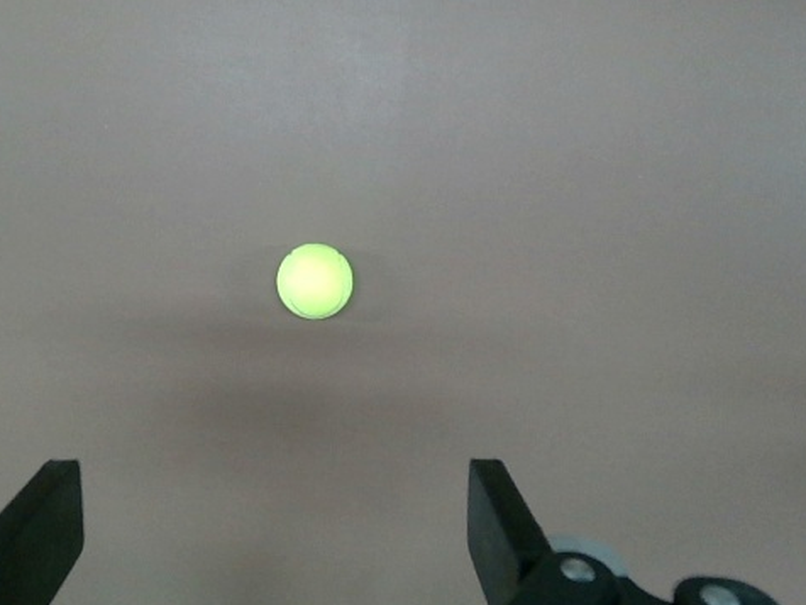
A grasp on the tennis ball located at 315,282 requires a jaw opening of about 6.6 centimetres.
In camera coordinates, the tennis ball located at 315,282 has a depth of 55.7 centimetres.
